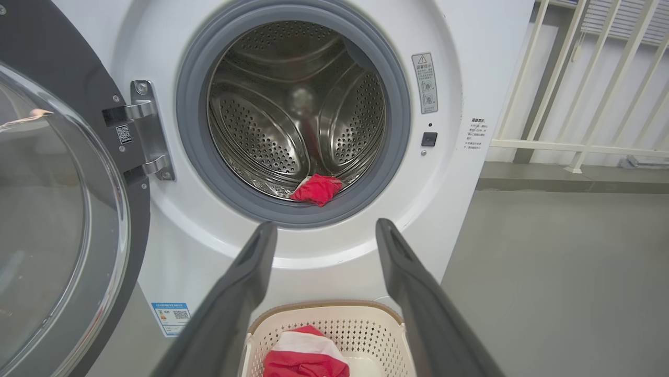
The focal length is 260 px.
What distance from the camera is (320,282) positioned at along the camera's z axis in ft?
1.598

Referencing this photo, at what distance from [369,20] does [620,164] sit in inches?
85.02

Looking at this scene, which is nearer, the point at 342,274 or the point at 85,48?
the point at 85,48

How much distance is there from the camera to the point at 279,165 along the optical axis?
75.4 centimetres

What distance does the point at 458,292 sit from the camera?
717 millimetres

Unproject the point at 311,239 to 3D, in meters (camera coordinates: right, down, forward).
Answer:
(-0.043, 0.068, 0.458)

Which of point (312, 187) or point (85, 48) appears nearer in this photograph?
point (85, 48)

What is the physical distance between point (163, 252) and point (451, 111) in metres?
0.504

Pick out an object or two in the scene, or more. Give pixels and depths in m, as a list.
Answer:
- small QR sticker (124,134): 0.289 m
- metal hinge (146,131): 0.330 m
- washing machine door (62,220): 0.228 m

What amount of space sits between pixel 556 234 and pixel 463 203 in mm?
895

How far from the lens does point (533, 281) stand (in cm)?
77.5

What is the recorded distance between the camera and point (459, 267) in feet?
2.659

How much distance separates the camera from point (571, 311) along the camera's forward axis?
68.0cm

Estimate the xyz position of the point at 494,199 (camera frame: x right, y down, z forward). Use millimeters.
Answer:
(782, -9, 1249)

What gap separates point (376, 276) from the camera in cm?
49.4

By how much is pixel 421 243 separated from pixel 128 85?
497 millimetres

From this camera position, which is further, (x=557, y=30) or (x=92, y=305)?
(x=557, y=30)

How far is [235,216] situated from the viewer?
1.385 ft
